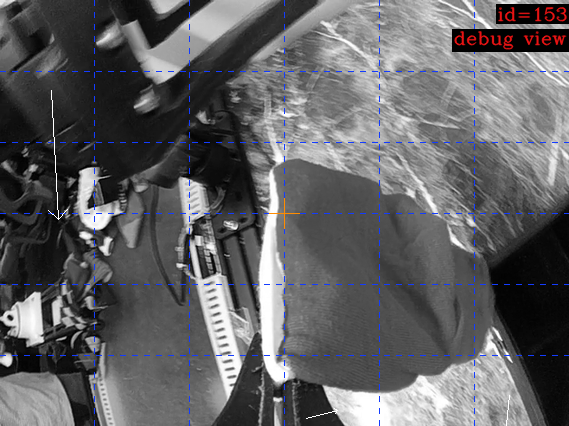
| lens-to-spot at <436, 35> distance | 32 centimeters. |
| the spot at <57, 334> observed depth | 60 centimeters. |
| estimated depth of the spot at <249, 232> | 39 centimeters. |
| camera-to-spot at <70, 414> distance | 64 centimeters. |
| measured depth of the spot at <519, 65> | 25 centimeters. |
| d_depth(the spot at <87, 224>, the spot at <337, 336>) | 43 centimeters. |
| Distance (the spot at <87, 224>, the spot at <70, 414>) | 67 centimeters. |
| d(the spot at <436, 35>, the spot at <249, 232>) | 37 centimeters. |
